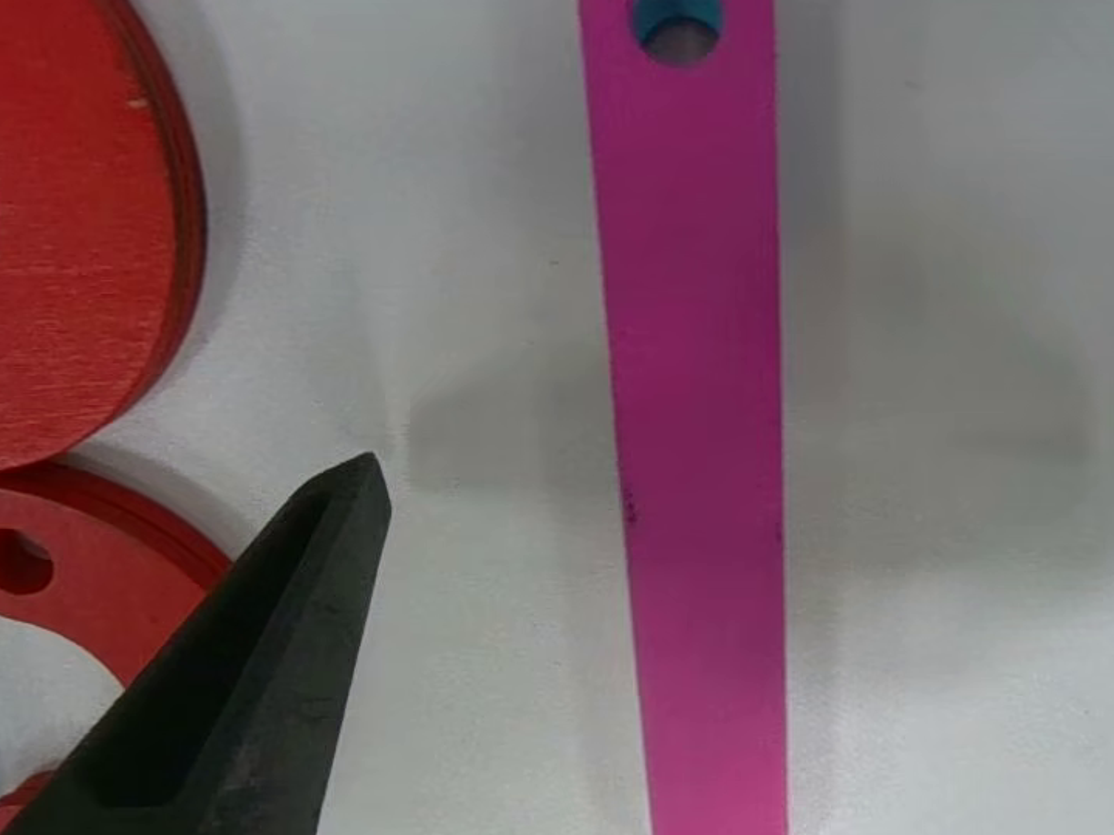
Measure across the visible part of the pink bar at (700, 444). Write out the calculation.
Actual size ≈ 2.0 cm
Endpoints: (615, 448), (782, 441)
Size in pixels = sqrt((782 - 615)^2 + (448 - 441)^2) = 167 px
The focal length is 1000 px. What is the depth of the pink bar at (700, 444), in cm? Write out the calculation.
Depth = focal length * actual size / size in pixels = 1000 * 2.0 / 167 = 12.0 cm
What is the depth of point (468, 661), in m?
0.143
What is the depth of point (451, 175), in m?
0.115
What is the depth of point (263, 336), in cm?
12.3
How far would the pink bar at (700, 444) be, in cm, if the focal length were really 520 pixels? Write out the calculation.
Depth = focal length * actual size / size in pixels = 520 * 2.0 / 167 = 6.2 cm
